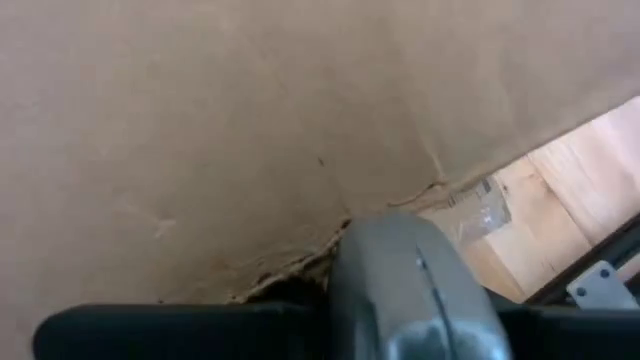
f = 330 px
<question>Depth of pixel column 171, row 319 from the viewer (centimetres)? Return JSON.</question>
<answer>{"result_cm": 3.4}</answer>
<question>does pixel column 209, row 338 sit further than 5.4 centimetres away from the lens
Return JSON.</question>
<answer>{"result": false}</answer>
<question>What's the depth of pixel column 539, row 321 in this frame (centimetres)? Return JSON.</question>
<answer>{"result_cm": 3.8}</answer>
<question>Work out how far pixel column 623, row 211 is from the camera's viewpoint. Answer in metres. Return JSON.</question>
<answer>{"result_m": 0.341}</answer>
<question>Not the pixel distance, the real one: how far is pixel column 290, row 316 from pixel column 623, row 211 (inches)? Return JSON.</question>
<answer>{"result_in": 17.5}</answer>
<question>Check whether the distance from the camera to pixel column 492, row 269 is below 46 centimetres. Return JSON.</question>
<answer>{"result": true}</answer>
